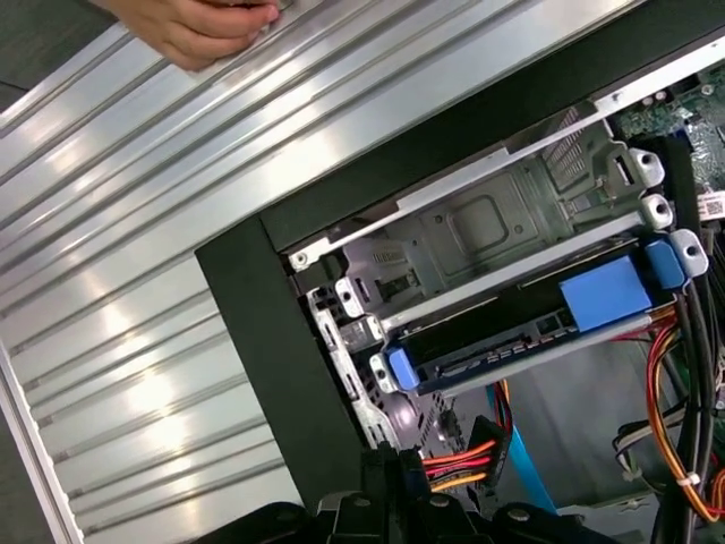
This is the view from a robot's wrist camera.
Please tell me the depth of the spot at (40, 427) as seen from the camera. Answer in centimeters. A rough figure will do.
Approximately 46 cm.

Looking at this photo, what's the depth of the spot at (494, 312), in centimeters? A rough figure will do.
18 cm or so.

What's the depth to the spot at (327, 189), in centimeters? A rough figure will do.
The camera is 17 cm from the spot at (327, 189).

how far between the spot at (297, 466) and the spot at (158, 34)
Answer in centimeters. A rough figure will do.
approx 34 cm

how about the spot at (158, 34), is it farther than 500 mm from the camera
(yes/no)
no

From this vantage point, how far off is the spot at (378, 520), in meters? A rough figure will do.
Around 0.10 m.

